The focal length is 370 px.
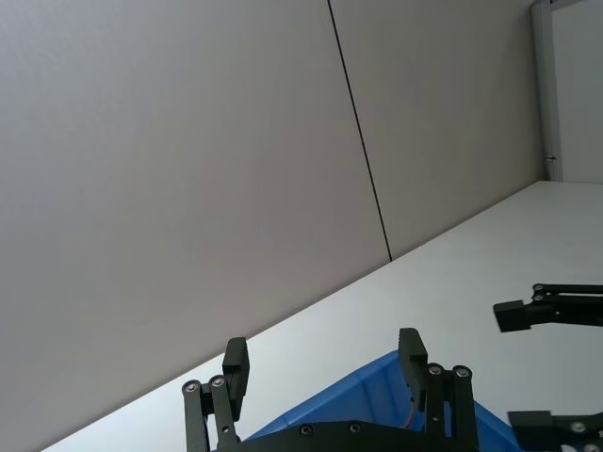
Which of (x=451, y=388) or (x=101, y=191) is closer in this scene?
(x=451, y=388)

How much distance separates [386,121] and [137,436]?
0.549 meters

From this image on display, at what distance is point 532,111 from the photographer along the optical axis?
747mm

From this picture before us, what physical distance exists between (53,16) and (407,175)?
0.530m

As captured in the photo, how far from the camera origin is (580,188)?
2.312 feet

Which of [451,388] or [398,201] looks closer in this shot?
[451,388]

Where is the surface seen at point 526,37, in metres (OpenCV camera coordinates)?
(0.428, -0.352, 0.705)

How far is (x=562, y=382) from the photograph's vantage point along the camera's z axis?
0.338 meters

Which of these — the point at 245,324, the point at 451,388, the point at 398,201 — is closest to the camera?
the point at 451,388

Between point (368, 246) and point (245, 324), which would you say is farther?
point (368, 246)

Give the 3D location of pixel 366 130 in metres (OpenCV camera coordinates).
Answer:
(0.102, -0.143, 0.592)

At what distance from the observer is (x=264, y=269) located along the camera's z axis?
0.546 meters

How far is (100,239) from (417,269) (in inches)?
18.06

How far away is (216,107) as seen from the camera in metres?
0.484

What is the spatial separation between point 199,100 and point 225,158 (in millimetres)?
81

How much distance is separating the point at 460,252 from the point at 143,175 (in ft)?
1.626

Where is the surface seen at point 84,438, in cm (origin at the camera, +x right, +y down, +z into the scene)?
(-25.1, 25.0, 42.2)

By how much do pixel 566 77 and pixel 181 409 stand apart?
0.832 metres

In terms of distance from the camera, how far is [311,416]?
0.292 m

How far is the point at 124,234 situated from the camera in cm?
45.2

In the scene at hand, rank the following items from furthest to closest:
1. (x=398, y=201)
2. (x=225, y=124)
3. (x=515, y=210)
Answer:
(x=515, y=210) > (x=398, y=201) > (x=225, y=124)

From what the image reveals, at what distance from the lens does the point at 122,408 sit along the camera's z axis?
454 millimetres

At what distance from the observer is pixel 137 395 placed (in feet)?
1.577
